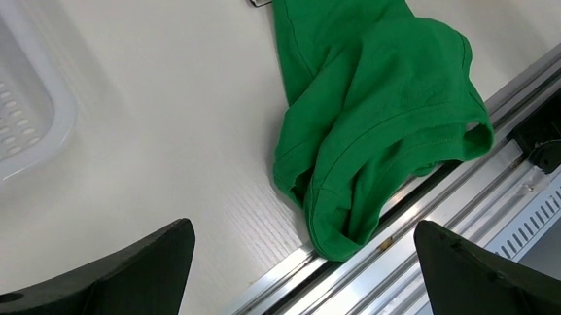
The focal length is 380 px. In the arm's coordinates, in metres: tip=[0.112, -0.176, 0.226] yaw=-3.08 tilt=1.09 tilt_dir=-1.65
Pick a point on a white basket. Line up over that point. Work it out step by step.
White basket: at (35, 100)
Spot straight below the gripper: (248, 248)
Error right in the picture ≈ -0.192 m
Error up in the picture ≈ 0.123 m
Picture right, in the arm's axes = (cos(yaw), sin(yaw)) = (cos(-3.08), sin(-3.08)) = (-0.998, -0.062)
Picture up, in the arm's axes = (-sin(yaw), cos(yaw)) = (0.062, -0.998)
Move = error right × picture right + error up × picture up = -0.192 × (-0.998, -0.062) + 0.123 × (0.062, -0.998) = (0.199, -0.111) m
New position = tip + move = (0.112, -0.176) + (0.199, -0.111) = (0.311, -0.287) m
Distance to move = √(0.199² + (-0.111)²) = 0.228 m
Lined up before moving (within 0.02 m)? 0.228 ≥ 0.02, so no
